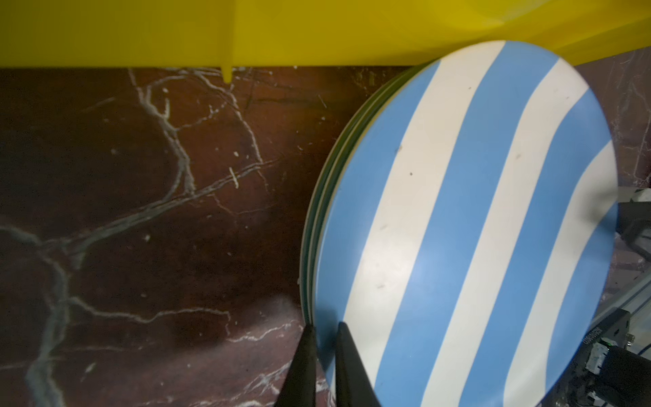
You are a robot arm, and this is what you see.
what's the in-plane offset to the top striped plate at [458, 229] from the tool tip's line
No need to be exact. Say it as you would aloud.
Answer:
Seventy millimetres to the right; twenty-three millimetres up
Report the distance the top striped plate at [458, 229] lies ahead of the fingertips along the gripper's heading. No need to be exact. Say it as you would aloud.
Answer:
Thirty-eight millimetres
